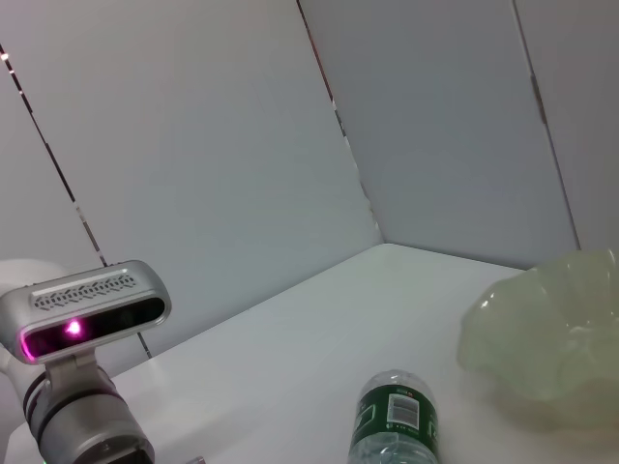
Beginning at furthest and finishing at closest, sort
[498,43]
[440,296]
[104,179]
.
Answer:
[104,179]
[440,296]
[498,43]

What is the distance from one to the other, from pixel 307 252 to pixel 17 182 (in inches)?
16.31

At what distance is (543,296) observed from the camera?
1.669 feet

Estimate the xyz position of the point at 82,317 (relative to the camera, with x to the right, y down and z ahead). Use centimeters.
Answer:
(-14.3, 5.2, 36.2)

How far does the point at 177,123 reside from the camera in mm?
823

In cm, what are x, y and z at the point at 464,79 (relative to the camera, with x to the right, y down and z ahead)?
(15.9, -16.4, 62.9)

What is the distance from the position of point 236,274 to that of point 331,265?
15.5cm

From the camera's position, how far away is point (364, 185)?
36.85 inches

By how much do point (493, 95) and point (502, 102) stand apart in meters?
0.013

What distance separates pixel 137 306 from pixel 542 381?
1.006 ft

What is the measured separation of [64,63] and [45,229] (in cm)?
21.8

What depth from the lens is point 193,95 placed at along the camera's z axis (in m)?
0.825

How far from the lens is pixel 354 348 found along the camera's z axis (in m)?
0.637

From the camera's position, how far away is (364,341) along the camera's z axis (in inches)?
25.33

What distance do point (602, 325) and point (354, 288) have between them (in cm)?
36.8

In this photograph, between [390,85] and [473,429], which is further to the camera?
[390,85]

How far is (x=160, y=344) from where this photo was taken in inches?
33.77

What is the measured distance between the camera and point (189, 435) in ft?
1.925

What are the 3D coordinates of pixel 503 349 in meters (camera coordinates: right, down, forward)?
(0.150, 0.093, 0.473)

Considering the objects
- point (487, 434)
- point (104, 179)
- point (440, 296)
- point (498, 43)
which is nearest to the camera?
point (487, 434)

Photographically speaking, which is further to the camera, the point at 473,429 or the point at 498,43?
the point at 498,43

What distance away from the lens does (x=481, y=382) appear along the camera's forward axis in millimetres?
495

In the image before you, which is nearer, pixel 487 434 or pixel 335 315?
pixel 487 434
